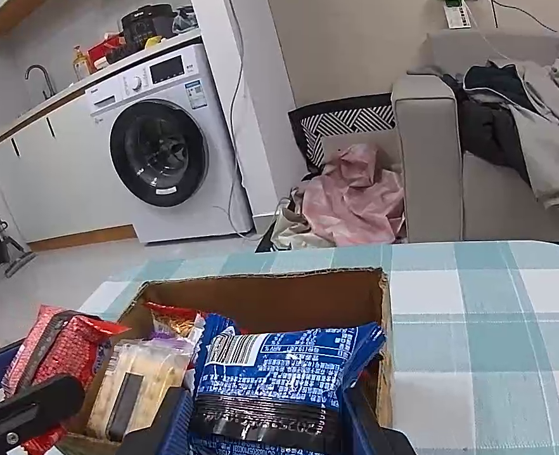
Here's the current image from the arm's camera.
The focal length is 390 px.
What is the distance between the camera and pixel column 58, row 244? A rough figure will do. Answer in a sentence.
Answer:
Its depth is about 275 cm.
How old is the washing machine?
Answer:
The photo doesn't show how old the washing machine is.
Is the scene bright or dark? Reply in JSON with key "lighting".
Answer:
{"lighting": "bright"}
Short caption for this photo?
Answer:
Packaged snacks in a cardboard box
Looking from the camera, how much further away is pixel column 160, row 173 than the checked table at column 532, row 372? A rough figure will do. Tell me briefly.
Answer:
by 178 cm
